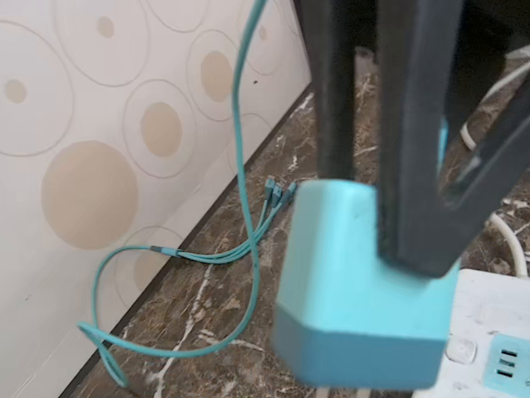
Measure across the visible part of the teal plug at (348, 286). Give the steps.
Physical size ≈ 4.2 cm
Edges: (280, 276), (452, 303)
Size in pixels = √((452 - 280)² + (303 - 276)²) = 174 px
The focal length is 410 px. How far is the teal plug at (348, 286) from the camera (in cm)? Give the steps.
Depth = focal length · physical size / size in pixels = 410 · 4.2 / 174 = 9.9 cm
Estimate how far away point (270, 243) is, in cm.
42.2
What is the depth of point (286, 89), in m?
0.642
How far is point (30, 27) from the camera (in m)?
0.360
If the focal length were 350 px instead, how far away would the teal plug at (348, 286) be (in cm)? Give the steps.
Depth = focal length · physical size / size in pixels = 350 · 4.2 / 174 = 8.4 cm
